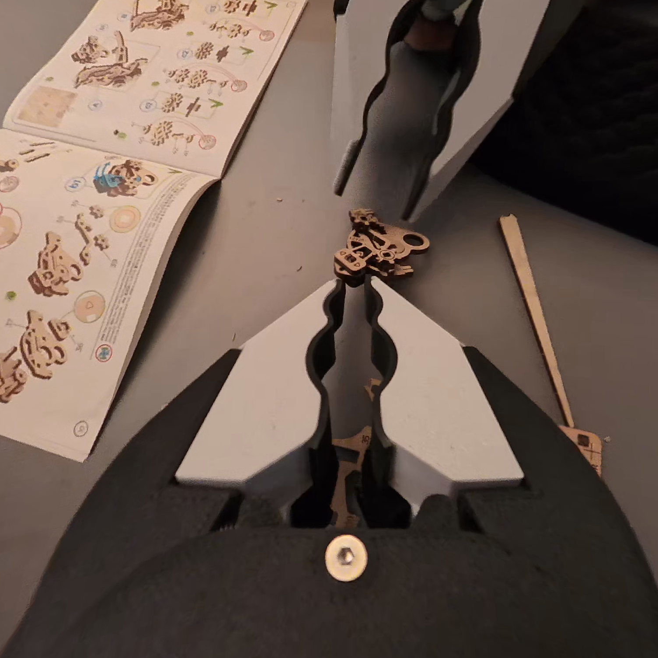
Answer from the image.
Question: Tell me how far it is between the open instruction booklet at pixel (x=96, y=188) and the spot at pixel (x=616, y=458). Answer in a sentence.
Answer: Taking depth into account, the open instruction booklet at pixel (x=96, y=188) and the spot at pixel (x=616, y=458) are 271 millimetres apart.

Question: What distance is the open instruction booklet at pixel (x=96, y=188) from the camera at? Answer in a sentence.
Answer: The depth of the open instruction booklet at pixel (x=96, y=188) is 185 millimetres.

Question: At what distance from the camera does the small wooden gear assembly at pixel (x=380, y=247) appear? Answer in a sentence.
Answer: The z-distance from the camera to the small wooden gear assembly at pixel (x=380, y=247) is 155 millimetres.

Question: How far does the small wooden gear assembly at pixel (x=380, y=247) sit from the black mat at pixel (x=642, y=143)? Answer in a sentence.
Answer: The direct distance between the black mat at pixel (x=642, y=143) and the small wooden gear assembly at pixel (x=380, y=247) works out to 142 millimetres.

